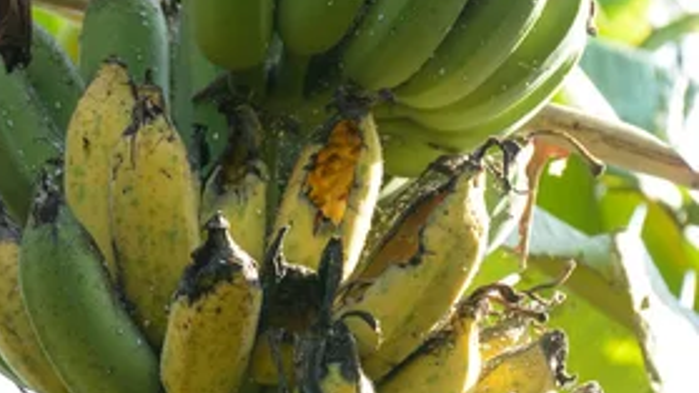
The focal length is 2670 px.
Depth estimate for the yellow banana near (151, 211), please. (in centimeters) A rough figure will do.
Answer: 96 cm
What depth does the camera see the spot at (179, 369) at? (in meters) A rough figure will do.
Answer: 0.94 m
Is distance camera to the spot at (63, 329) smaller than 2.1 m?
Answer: yep
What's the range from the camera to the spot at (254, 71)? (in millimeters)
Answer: 1003 mm
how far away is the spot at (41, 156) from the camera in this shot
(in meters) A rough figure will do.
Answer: 1.03 m
